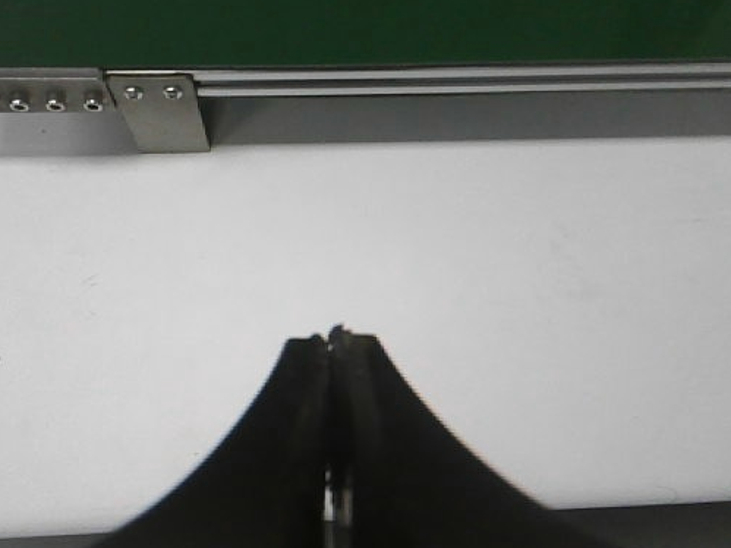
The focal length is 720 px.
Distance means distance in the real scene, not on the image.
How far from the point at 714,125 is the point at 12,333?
0.35 m

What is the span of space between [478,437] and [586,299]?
0.08 m

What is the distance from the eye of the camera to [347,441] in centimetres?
10.3

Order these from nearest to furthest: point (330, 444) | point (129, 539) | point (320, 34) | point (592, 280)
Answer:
point (129, 539), point (330, 444), point (320, 34), point (592, 280)

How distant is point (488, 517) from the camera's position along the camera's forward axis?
69 millimetres

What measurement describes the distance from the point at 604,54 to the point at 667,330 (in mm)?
129

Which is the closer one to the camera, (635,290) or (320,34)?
(320,34)

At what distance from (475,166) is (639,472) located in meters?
0.15

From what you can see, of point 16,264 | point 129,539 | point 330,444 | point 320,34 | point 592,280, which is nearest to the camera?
point 129,539

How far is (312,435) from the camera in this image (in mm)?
94

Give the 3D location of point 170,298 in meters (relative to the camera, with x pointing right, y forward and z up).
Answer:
(-0.088, 0.323, -0.011)

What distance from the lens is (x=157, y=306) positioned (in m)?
0.32

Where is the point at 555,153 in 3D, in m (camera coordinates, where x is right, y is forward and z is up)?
(0.094, 0.359, 0.060)

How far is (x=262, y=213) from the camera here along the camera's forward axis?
337mm

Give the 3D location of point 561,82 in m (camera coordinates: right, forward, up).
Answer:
(0.082, 0.303, 0.081)

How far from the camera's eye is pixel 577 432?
12.71 inches

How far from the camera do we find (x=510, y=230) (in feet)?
1.14

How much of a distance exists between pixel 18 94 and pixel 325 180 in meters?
0.14

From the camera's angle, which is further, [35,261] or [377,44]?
[35,261]

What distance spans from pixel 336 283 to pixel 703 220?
180 mm

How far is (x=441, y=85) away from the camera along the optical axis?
298 mm

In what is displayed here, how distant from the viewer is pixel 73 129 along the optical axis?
0.34 metres
